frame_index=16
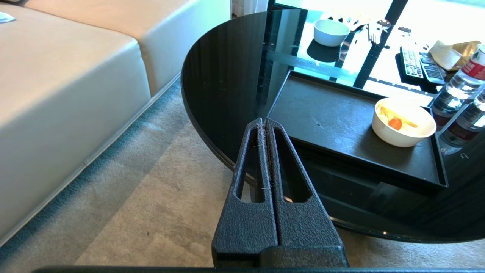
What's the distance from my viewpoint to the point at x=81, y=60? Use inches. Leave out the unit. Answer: 27.6
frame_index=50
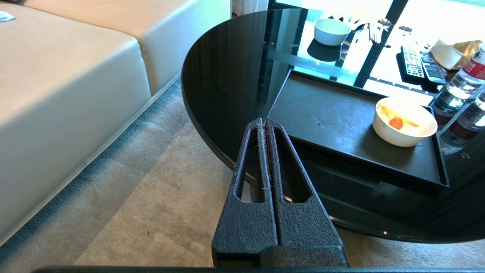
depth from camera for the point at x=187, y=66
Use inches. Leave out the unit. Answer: 25.8
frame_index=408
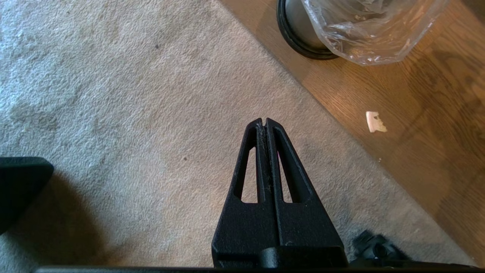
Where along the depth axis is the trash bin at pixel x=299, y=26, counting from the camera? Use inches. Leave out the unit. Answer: 21.1
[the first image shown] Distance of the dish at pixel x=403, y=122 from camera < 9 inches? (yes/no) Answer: No
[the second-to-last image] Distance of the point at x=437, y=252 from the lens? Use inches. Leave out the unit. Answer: 31.7
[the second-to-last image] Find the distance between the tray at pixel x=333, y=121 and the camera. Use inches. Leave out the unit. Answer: 21.7
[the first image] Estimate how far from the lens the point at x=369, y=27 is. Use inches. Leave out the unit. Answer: 37.7
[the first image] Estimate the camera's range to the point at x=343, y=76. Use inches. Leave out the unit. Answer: 27.8
